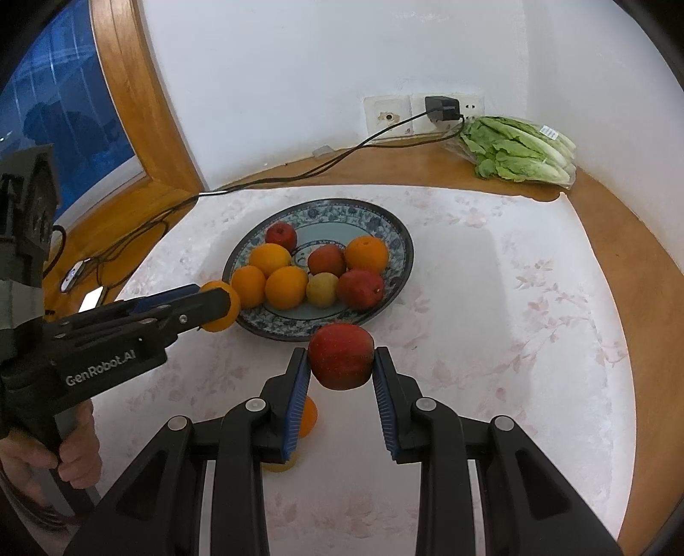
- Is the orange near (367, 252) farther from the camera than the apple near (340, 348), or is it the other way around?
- The orange.
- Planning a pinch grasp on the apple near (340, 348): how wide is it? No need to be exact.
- 28 mm.
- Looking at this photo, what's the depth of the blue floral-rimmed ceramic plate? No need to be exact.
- 278 mm.
